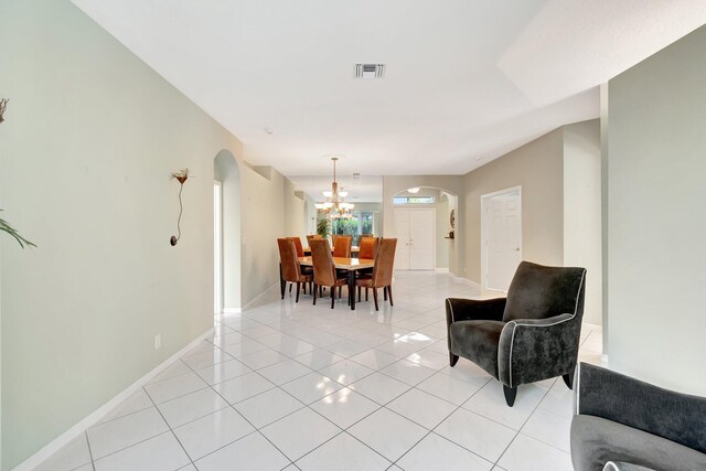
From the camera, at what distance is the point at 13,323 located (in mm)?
1433

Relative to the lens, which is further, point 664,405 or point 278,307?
point 278,307

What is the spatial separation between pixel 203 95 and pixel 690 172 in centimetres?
393

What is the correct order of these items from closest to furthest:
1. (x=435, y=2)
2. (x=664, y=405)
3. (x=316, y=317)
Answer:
1. (x=664, y=405)
2. (x=435, y=2)
3. (x=316, y=317)

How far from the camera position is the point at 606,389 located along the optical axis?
132 cm

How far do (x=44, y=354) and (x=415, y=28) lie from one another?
2.92m

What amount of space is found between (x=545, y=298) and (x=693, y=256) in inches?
34.3

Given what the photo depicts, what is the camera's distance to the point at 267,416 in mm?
1931

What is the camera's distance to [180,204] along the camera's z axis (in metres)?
2.86

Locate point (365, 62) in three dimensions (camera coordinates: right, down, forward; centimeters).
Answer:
(10, -140, 239)

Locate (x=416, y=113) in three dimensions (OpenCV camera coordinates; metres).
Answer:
(0.74, -1.43, 3.45)

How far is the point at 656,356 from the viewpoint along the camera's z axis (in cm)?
207

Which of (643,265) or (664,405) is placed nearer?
(664,405)

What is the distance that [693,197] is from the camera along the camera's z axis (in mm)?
1866

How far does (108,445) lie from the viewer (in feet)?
5.52

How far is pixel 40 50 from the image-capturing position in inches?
61.0

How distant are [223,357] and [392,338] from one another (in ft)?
5.84

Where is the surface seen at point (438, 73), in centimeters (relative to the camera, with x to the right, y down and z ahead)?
(74, -141, 256)

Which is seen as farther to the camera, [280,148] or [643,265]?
[280,148]

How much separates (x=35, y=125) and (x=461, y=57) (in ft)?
9.05

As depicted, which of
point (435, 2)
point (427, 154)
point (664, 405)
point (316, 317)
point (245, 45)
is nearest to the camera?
point (664, 405)

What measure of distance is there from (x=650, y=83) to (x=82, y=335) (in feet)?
13.6

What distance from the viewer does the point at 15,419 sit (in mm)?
1434
